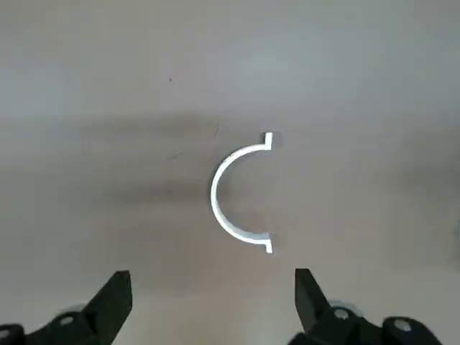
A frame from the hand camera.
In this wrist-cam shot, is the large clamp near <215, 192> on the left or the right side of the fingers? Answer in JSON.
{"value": "left"}
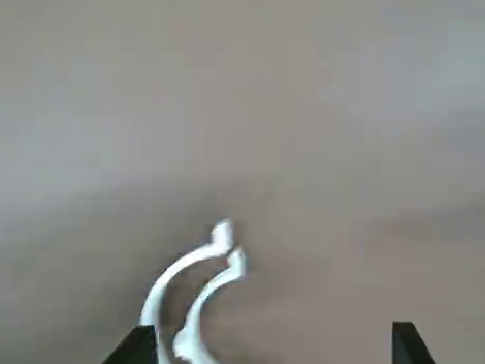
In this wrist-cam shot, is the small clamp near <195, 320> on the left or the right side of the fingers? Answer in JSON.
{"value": "left"}
